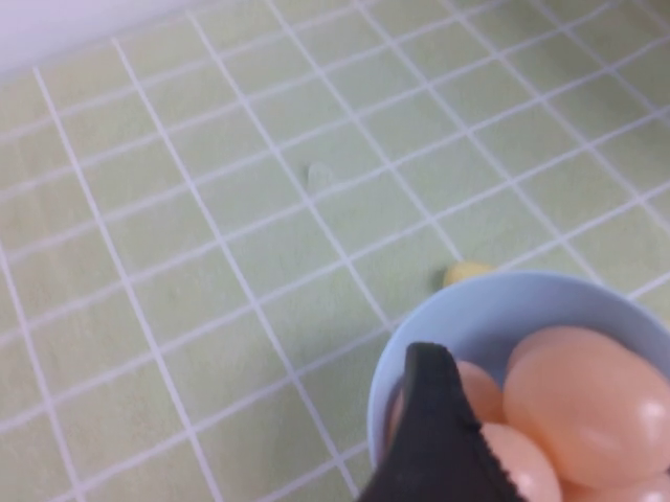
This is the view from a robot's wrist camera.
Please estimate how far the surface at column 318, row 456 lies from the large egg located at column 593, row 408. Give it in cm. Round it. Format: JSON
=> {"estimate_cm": 12}
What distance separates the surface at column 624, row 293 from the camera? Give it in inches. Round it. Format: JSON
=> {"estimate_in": 12}
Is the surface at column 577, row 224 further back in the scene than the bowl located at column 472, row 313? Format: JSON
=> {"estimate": true}
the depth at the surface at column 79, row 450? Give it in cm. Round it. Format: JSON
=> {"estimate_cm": 27}
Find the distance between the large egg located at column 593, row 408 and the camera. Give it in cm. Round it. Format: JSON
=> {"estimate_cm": 19}
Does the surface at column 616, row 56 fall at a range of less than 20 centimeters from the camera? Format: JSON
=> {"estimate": false}
